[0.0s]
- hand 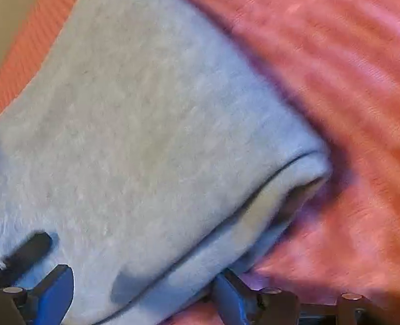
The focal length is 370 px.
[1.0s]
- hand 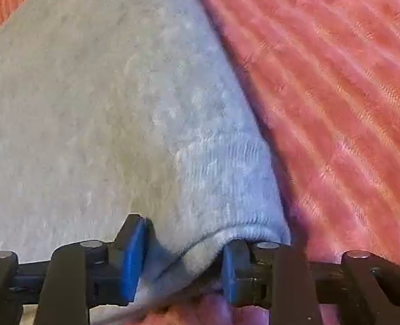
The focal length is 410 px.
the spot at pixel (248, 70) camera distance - 7 inches
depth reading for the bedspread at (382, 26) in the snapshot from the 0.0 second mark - 5 inches
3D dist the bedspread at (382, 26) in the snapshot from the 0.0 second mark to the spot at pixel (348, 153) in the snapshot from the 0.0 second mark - 2 inches
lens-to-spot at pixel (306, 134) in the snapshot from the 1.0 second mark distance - 6 inches
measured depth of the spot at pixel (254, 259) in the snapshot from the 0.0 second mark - 6 inches
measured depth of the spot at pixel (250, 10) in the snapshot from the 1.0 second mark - 8 inches
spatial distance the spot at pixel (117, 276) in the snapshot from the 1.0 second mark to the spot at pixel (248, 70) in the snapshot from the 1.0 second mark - 5 inches
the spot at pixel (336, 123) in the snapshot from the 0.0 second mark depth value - 5 inches
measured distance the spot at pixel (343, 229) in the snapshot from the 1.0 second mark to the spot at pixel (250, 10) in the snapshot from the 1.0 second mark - 5 inches
